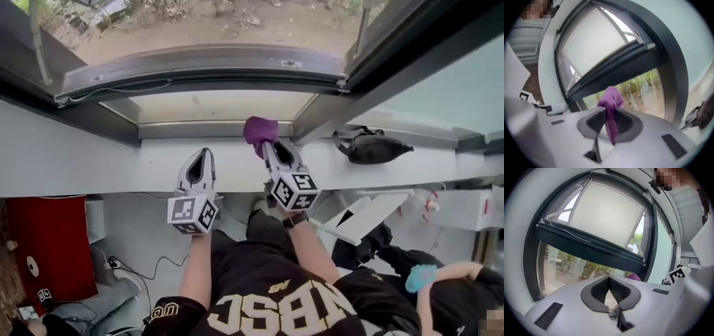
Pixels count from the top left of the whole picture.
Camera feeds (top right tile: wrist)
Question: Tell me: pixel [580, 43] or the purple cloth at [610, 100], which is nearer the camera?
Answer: the purple cloth at [610, 100]

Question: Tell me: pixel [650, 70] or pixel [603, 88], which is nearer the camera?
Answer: pixel [650, 70]

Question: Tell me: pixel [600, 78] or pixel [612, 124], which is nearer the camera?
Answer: pixel [612, 124]

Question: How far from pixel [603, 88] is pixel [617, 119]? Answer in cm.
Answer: 18.2 cm

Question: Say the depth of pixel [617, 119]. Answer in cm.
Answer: 9.1 cm

